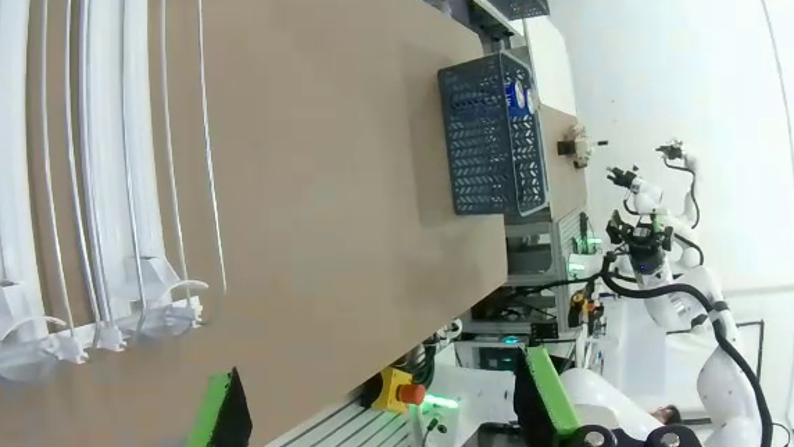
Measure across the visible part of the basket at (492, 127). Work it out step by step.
Actual span ~ 28.3 cm
Edge pixels: (483, 58), (502, 213)
Apparent span = sqrt((502 - 483)**2 + (213 - 58)**2) = 156 px
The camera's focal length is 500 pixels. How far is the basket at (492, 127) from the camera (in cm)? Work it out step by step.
Depth = focal length * actual span / apparent span = 500 * 28.3 / 156 = 90.7 cm
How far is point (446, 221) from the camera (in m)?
0.893
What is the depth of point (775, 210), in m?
3.119
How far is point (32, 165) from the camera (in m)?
0.302
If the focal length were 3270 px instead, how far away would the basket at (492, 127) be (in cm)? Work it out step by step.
Depth = focal length * actual span / apparent span = 3270 * 28.3 / 156 = 593.2 cm
